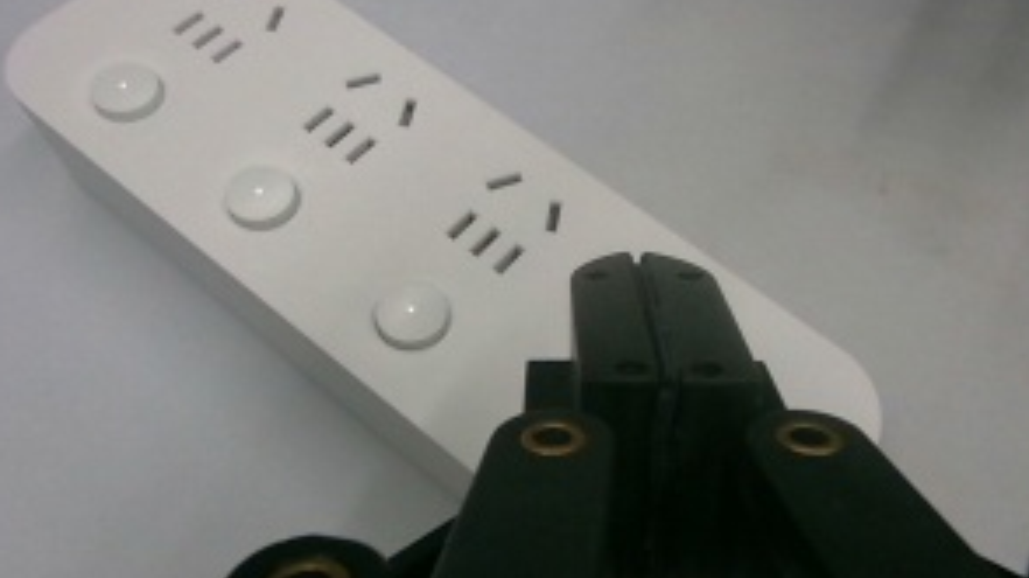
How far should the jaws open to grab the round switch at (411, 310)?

1.4 centimetres.

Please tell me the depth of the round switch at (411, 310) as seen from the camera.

15.1 centimetres.

